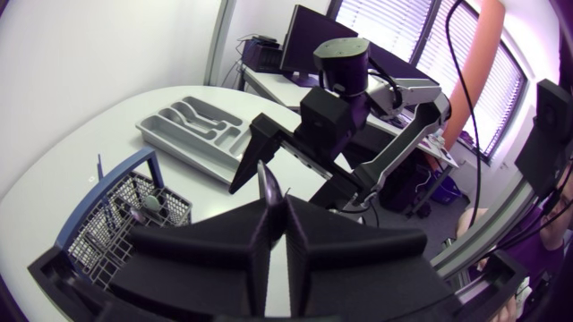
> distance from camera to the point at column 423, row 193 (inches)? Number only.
64.5
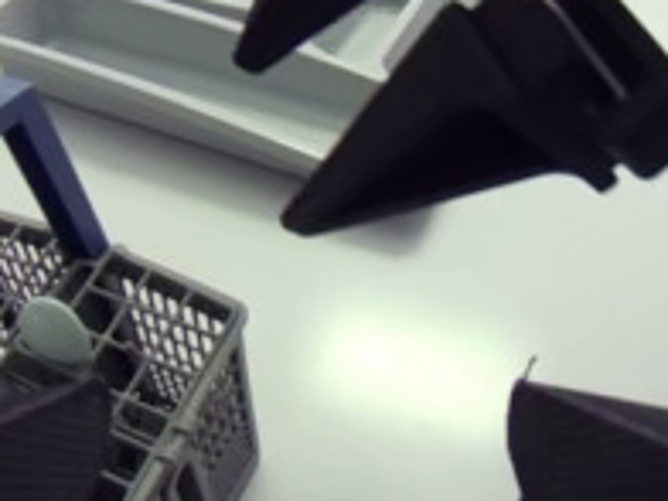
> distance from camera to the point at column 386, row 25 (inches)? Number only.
22.7
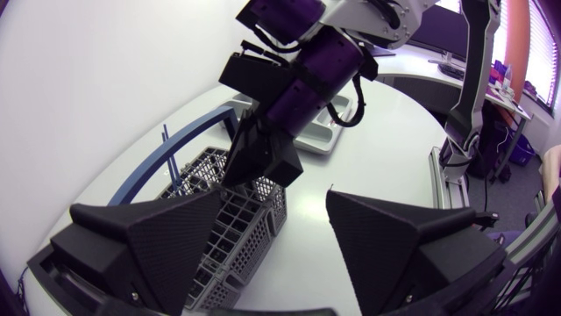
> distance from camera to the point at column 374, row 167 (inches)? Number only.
15.9
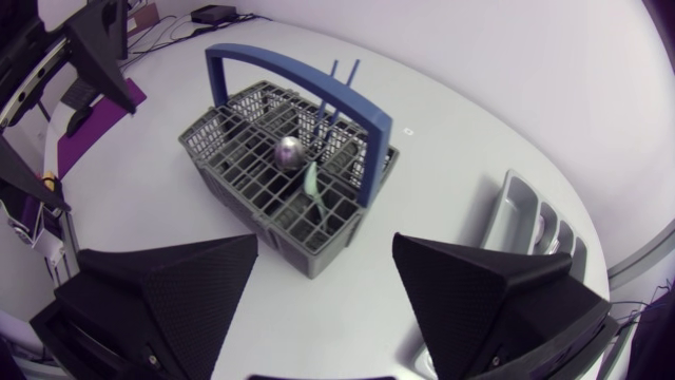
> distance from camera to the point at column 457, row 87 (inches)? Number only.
22.3
